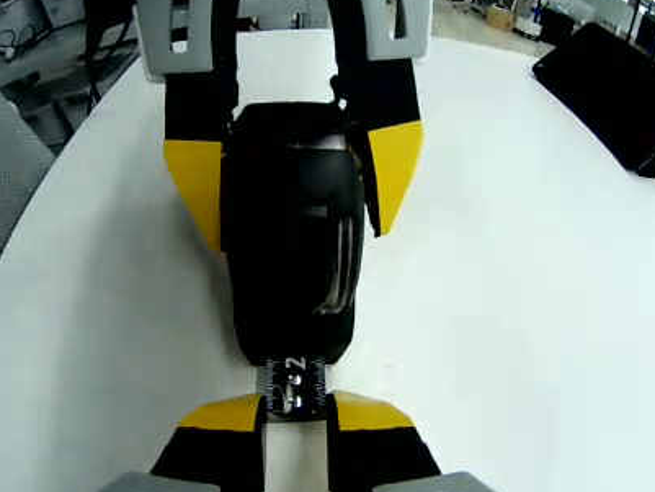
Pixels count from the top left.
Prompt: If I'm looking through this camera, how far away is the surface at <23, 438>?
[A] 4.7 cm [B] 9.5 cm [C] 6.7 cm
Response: B

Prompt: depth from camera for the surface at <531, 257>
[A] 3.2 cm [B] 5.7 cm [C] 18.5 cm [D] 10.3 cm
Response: C

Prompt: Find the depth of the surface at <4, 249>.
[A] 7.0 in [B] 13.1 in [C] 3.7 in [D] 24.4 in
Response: A

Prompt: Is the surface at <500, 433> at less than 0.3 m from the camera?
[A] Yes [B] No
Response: A

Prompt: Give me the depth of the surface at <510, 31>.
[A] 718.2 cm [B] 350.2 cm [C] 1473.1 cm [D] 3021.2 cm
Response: B

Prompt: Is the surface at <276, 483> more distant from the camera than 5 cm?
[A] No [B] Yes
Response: B

